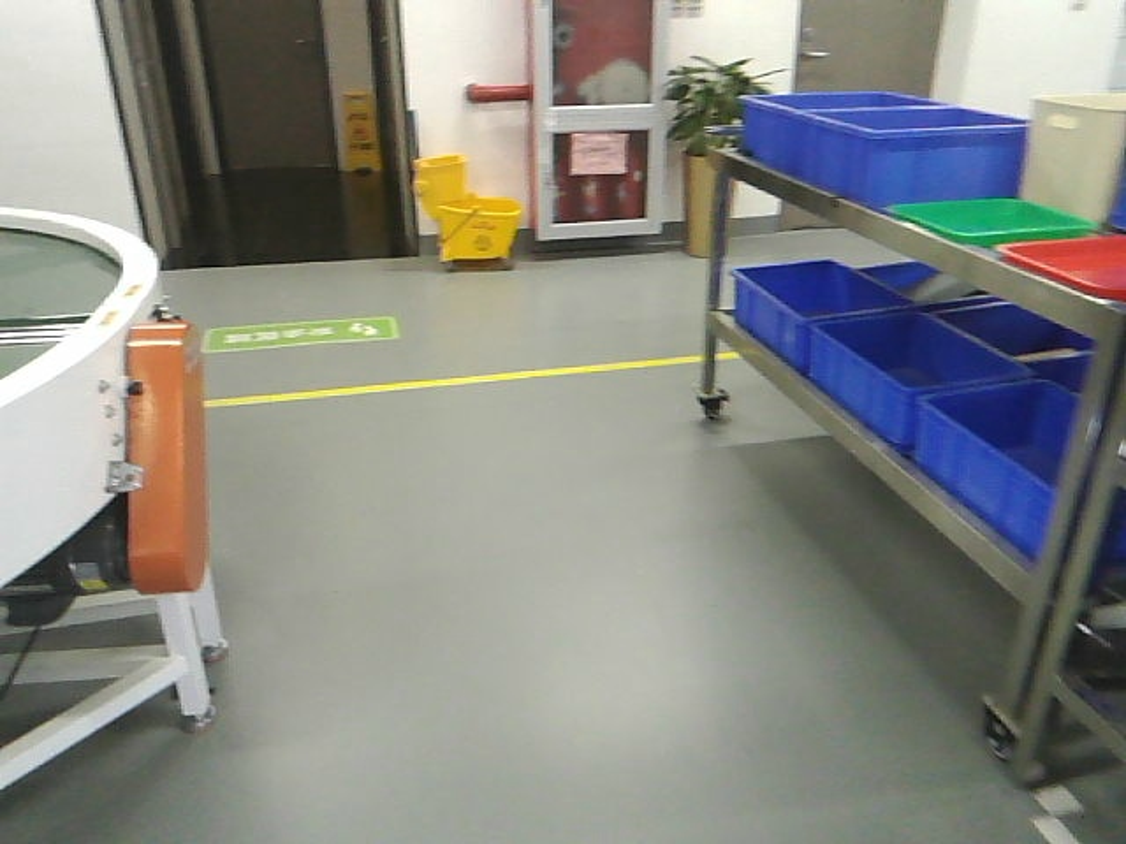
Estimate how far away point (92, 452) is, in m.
1.268
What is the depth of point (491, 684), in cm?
182.2
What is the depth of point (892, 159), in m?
1.883
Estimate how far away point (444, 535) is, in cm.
231.1
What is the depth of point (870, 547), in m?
2.250
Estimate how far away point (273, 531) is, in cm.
235.1
